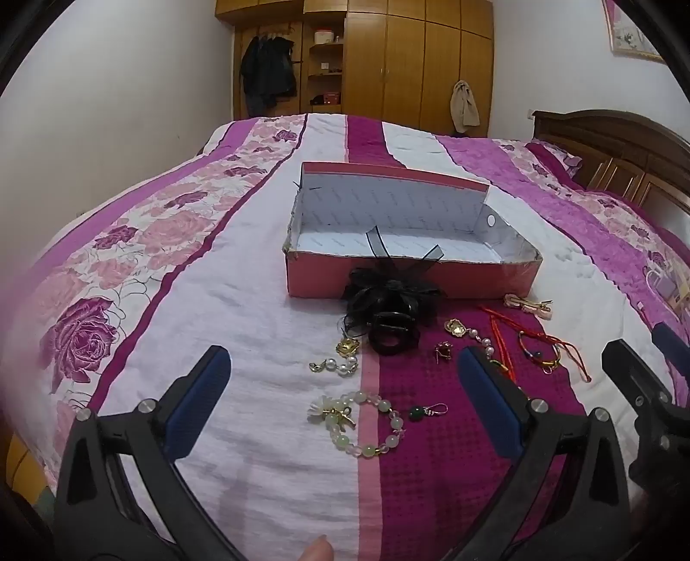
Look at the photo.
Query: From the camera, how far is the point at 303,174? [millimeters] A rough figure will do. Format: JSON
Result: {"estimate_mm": 315}
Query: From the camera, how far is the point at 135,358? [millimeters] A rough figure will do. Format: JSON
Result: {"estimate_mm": 157}
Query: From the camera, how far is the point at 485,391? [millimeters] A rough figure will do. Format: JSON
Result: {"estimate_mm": 78}
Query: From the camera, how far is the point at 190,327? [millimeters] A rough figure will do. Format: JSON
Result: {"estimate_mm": 190}
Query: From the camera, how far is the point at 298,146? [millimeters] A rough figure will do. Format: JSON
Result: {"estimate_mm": 936}
